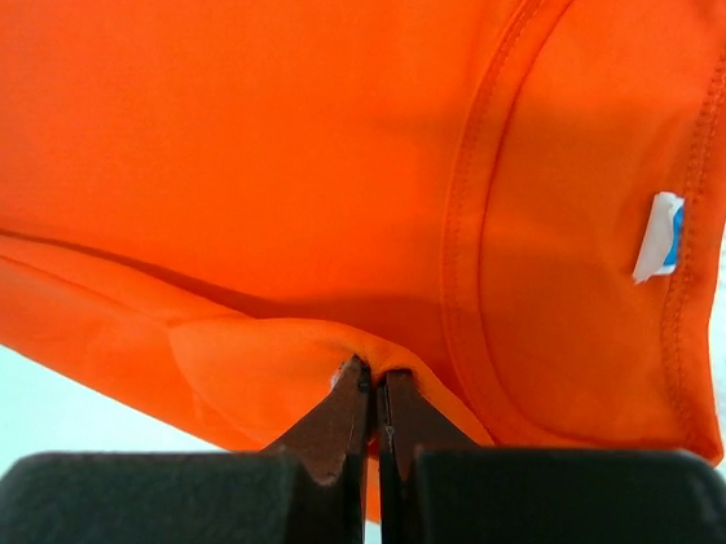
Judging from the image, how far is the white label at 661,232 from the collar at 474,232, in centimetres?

6.1 centimetres.

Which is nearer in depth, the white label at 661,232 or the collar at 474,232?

The white label.

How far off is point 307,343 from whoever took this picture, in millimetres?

185 millimetres.

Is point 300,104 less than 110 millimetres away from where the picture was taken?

No.

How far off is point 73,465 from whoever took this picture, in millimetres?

35 millimetres.

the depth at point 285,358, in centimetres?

19.7 centimetres.

